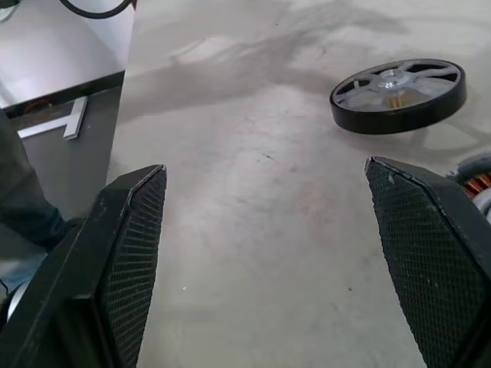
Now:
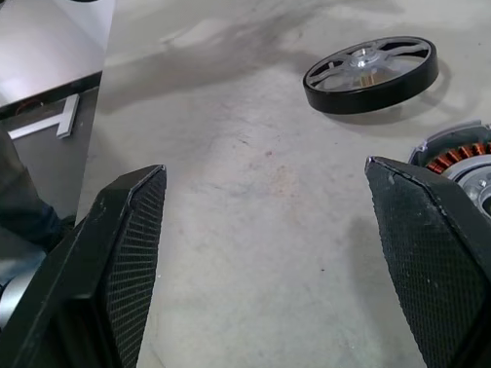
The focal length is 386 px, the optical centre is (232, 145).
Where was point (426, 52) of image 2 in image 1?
[455, 76]
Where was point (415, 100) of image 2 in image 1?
[444, 124]
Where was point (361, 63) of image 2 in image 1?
[390, 84]
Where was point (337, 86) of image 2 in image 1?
[363, 105]
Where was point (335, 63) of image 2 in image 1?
[361, 82]
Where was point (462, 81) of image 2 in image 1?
[488, 106]
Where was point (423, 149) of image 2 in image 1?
[454, 174]
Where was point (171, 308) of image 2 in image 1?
[196, 320]
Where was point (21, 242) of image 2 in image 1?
[26, 243]
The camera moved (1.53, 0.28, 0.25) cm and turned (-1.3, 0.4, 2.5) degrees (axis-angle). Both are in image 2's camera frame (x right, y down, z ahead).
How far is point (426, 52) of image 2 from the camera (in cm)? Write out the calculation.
In image 1: (455, 76)
Lens distortion: small
Corrected for the turn = (455, 76) rotated by (1.3, -0.4, -2.5) degrees = (449, 58)
Disparity in x = 449 − 426 = 23 px
Pixels from centre = 449 − 232 = 217 px
Depth = (focal length × move right − pixels from centre × move ahead) ÷ disparity = (386 × 1.53 − 217 × 0.25) ÷ 23 = (590.58 − 54.25) ÷ 23 = 536.33 ÷ 23 = 23.3 cm
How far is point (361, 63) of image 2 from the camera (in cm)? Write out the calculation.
In image 1: (390, 84)
Lens distortion: small
Corrected for the turn = (390, 84) rotated by (1.3, -0.4, -2.5) degrees = (384, 68)
Disparity in x = 384 − 361 = 23 px
Pixels from centre = 384 − 232 = 152 px
Depth = (focal length × move right − pixels from centre × move ahead) ÷ disparity = (386 × 1.53 − 152 × 0.25) ÷ 23 = (590.58 − 38) ÷ 23 = 552.58 ÷ 23 = 24.0 cm
